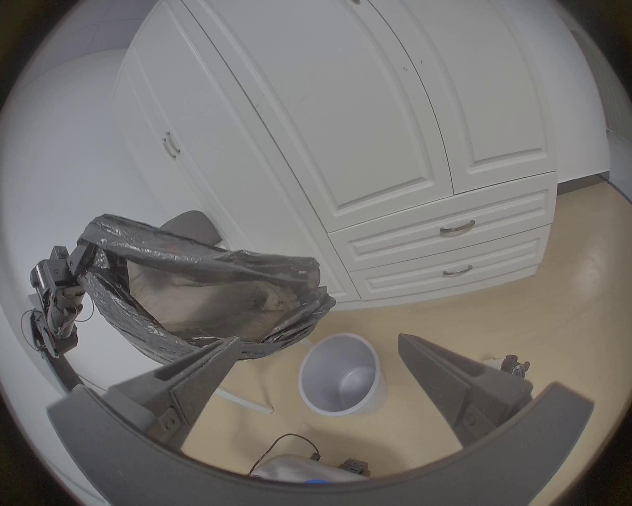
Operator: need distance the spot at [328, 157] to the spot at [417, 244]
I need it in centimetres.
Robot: Looks like 37.6 centimetres.
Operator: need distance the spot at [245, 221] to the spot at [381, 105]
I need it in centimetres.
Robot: Looks like 58.3 centimetres.
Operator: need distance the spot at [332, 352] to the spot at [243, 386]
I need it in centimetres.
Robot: Looks like 60.3 centimetres.
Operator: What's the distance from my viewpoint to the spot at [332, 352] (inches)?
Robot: Maybe 19.8 inches.
